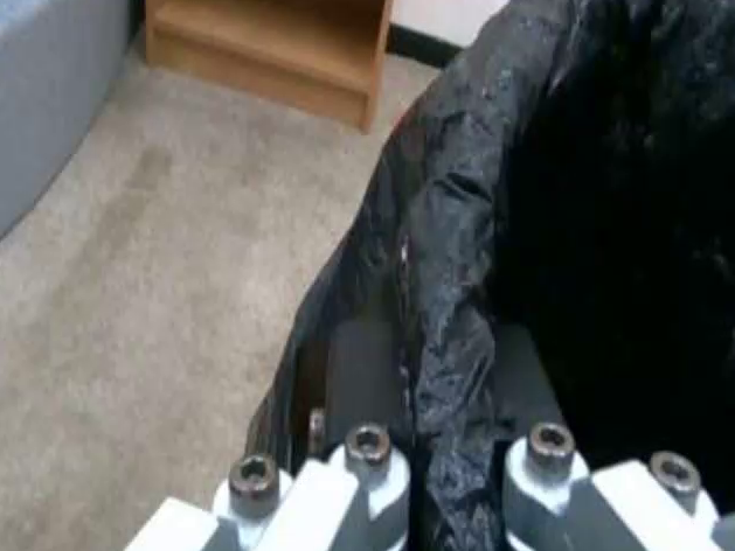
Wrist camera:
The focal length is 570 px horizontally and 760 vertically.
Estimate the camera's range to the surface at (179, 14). Around 99.3 cm.
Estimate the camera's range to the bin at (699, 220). Around 19.8 cm.
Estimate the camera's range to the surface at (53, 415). Around 53.0 cm.
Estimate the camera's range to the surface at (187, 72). Around 100.6 cm.
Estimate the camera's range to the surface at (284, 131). Around 95.8 cm.
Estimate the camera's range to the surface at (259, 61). Around 98.8 cm.
